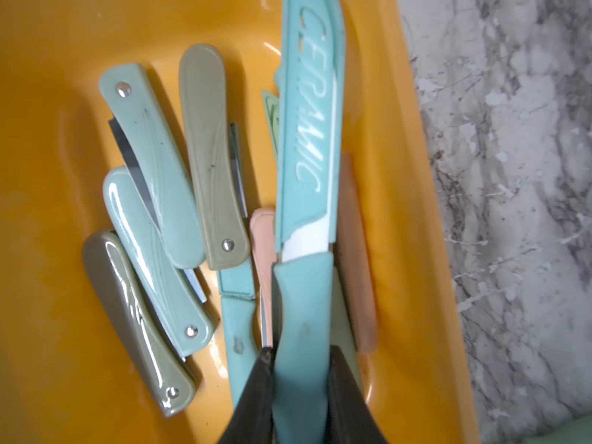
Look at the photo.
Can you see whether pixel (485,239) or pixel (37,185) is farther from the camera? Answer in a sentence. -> Of the pair pixel (485,239) and pixel (37,185), the one farther out is pixel (485,239).
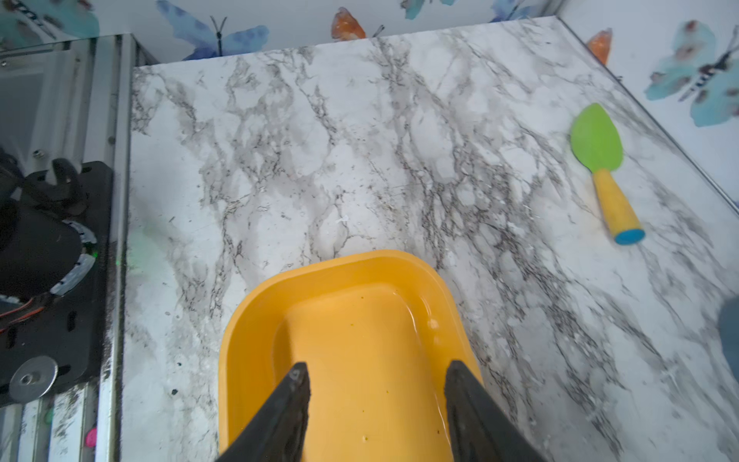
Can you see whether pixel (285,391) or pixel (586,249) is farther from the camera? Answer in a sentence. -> Of the pair pixel (285,391) and pixel (586,249), the one farther out is pixel (586,249).
